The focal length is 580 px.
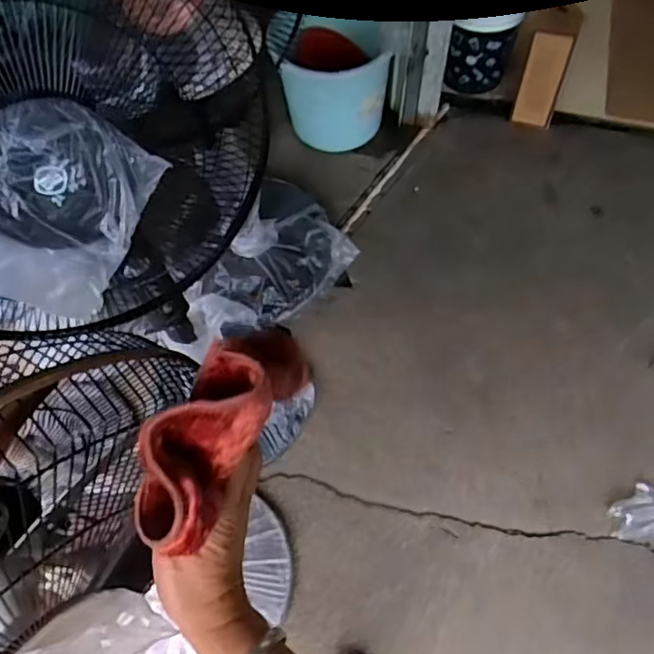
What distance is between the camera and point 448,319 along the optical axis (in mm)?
1405

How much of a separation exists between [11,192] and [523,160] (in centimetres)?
137.2

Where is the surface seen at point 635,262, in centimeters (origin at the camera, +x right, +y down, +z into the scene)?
(71.3, -15.0, 134.7)

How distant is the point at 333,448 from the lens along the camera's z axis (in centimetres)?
133.0

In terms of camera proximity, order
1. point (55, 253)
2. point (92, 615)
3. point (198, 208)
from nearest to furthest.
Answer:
point (92, 615), point (55, 253), point (198, 208)

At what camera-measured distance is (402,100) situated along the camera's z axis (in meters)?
1.58

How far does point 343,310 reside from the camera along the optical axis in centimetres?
147.9

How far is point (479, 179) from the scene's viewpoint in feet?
5.04

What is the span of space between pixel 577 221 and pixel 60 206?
131.7cm

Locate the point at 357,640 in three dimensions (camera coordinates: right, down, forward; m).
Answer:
(0.060, 0.620, 1.153)

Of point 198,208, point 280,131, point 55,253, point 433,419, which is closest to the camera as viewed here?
point 55,253

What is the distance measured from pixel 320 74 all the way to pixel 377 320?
2.093ft

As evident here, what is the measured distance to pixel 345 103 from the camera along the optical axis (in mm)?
1488

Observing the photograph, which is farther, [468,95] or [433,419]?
[468,95]

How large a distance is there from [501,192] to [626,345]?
1.581 ft

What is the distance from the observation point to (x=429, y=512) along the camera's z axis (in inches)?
49.54

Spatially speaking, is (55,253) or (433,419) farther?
(433,419)

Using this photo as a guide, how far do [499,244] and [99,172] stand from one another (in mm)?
1118

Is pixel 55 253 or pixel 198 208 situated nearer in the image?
pixel 55 253

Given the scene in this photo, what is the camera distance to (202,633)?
1.186ft

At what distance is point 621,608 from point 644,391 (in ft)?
1.55

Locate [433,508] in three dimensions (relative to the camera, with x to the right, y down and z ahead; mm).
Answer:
(231, 392, 1259)

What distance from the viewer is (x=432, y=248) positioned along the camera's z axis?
1486 millimetres
